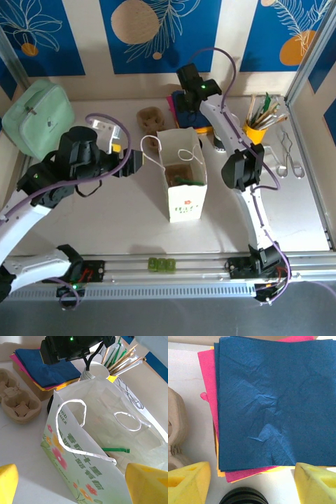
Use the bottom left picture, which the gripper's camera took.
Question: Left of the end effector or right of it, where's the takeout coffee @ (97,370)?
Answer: right

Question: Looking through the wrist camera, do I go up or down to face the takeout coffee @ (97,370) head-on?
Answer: up

